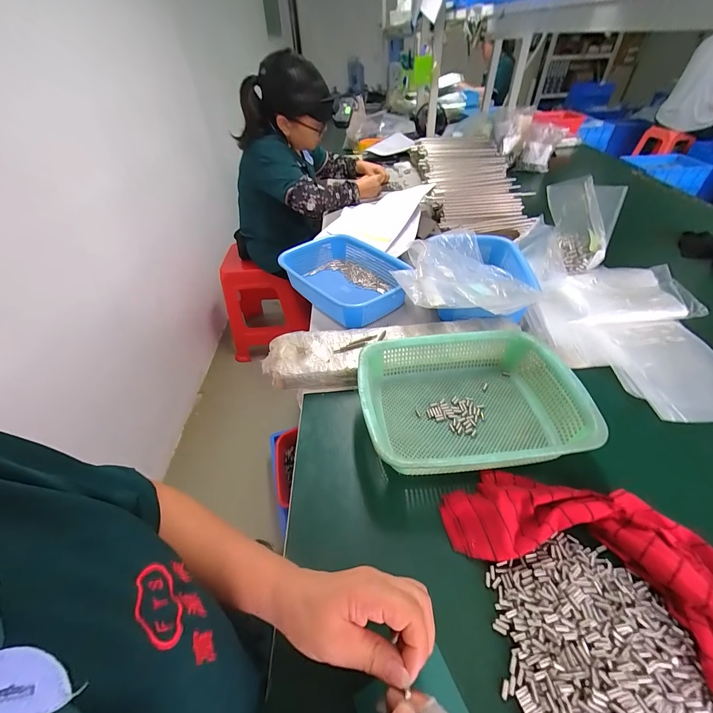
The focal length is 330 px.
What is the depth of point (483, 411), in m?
0.44
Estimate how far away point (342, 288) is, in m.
0.71
